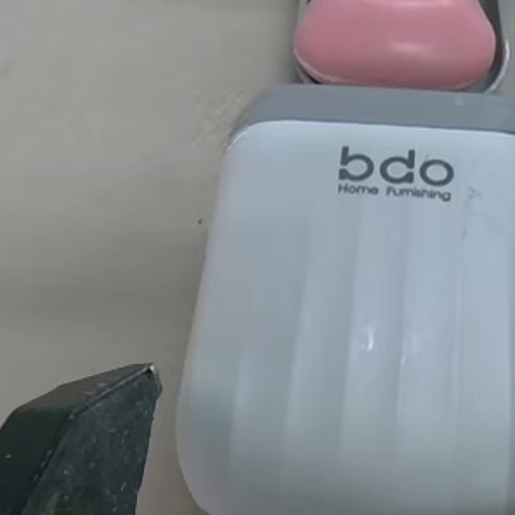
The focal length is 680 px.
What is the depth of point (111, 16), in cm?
19.5
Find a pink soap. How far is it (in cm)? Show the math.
Pixel: (396, 18)
Opposite edges: (307, 6), (481, 6)
Span in pixels = 481 - 307 = 174 px
Real span ~ 4.1 cm
Distance = focal length * real span / span in pixels = 680 * 4.1 / 174 = 16.0 cm
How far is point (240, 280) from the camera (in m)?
0.11
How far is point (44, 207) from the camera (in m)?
0.16
